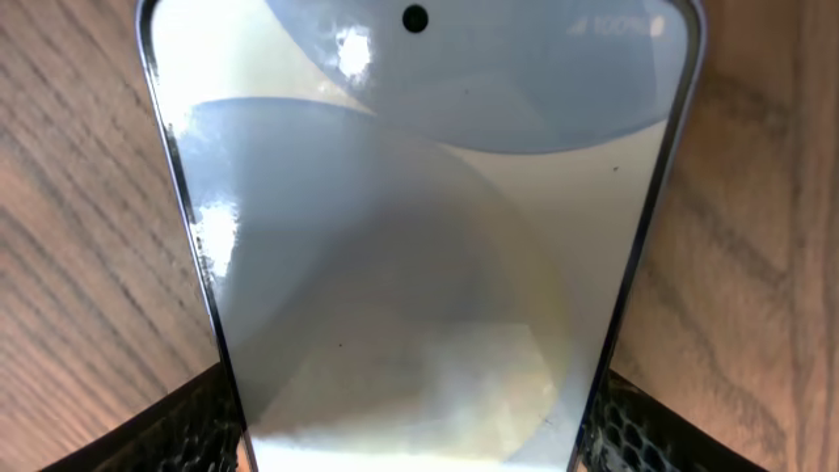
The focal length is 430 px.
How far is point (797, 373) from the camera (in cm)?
9.4
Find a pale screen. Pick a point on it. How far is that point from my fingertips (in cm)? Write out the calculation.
Where the fingertips would meet: at (416, 387), depth ≈ 9.5 cm
Pale screen: at (420, 262), depth ≈ 7.2 cm
Forward = object depth - fingertip depth = 7.2 - 9.5 = -2.3 cm
Right of the fingertips ≈ 0.1 cm
Down from the fingertips ≈ -2.9 cm
Distance = sqrt(forward^2 + right^2 + down^2) = sqrt((-2.3)^2 + 0.1^2 + (-2.9)^2) = 3.7 cm
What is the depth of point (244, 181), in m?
0.067
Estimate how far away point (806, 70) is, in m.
0.065
